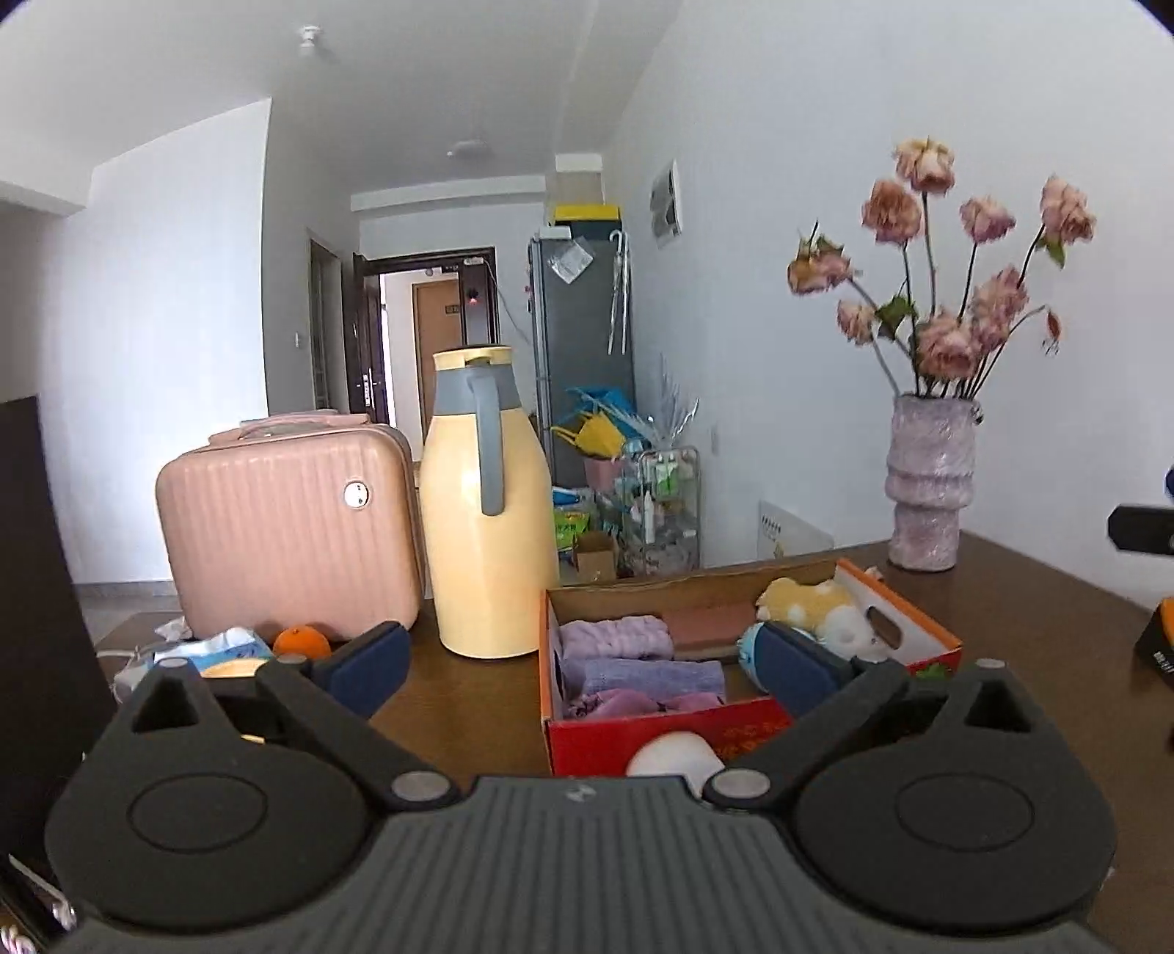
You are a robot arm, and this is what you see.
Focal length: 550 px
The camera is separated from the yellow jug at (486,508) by 496 millimeters.
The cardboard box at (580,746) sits 327 millimeters from the camera.
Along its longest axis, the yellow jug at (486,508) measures 307 millimeters.
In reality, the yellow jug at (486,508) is 131 millimeters wide.
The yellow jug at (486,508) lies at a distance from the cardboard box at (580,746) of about 242 millimeters.
